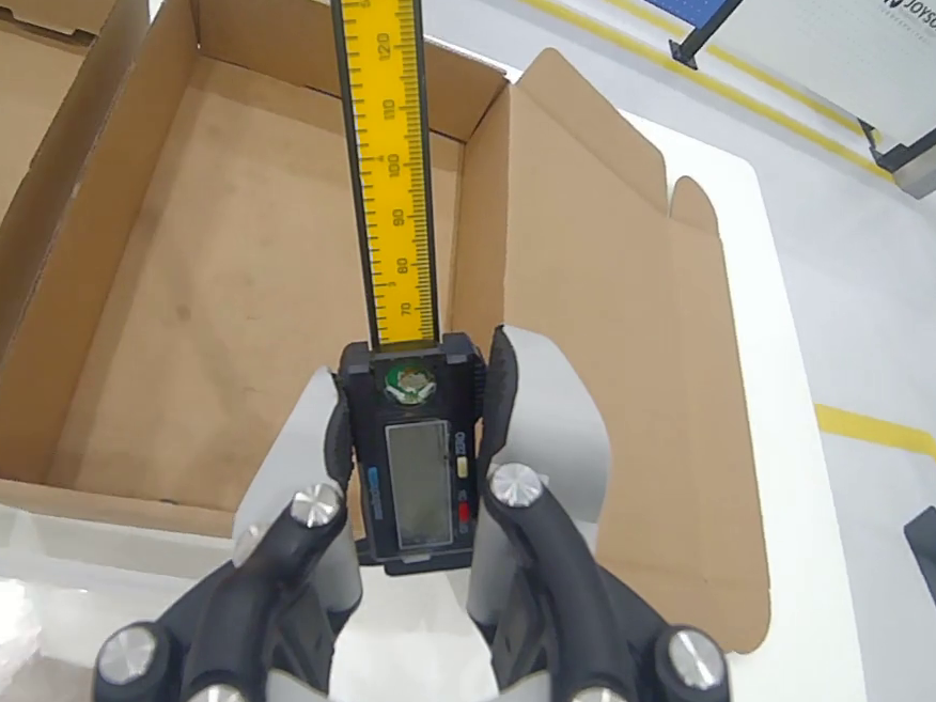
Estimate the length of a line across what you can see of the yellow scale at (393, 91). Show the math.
Real size ≈ 1.6 cm
Edge pixels: (342, 95), (424, 89)
Size in pixels = √((424 − 342)² + (95 − 89)²) = 82 px
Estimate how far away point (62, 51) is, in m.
0.305
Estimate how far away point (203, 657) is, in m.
0.064
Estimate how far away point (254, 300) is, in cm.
30.0
